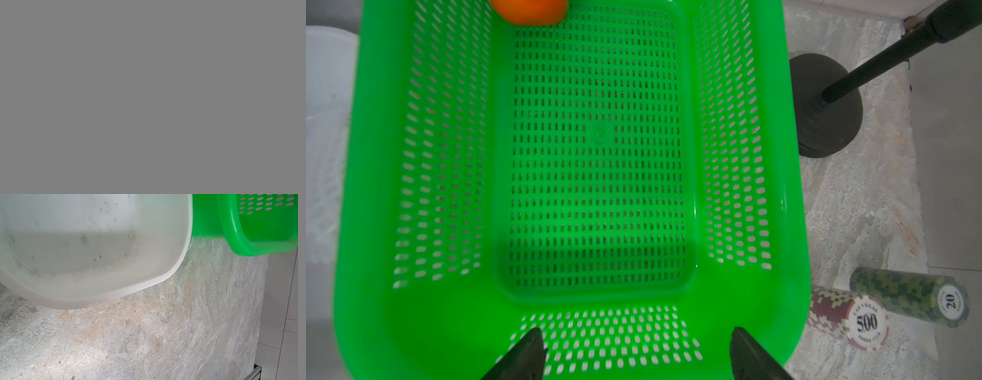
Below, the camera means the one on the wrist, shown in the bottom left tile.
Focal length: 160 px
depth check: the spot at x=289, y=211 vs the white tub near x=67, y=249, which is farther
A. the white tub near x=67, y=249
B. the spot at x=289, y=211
B

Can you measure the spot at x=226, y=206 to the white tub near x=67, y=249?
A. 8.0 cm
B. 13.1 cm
B

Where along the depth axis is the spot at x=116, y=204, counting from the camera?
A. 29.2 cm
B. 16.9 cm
B

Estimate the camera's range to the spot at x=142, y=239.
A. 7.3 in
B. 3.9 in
A

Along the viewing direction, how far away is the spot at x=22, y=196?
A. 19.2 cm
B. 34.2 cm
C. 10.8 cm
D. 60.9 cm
C

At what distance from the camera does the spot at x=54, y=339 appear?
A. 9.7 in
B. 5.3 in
B

